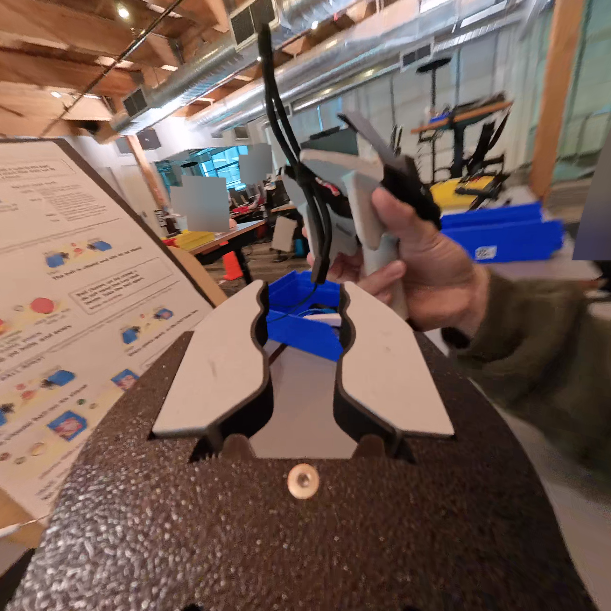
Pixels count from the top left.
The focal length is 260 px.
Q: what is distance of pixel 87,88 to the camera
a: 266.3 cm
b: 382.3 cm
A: b
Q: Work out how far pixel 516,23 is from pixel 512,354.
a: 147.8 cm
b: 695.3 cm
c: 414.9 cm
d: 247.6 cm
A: b
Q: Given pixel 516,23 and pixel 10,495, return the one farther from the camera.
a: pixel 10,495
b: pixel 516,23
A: b
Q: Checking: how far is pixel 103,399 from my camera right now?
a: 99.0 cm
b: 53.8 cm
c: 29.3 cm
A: c
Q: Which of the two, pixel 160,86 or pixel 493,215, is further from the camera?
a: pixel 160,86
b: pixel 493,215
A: a
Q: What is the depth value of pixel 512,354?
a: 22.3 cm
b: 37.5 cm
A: a
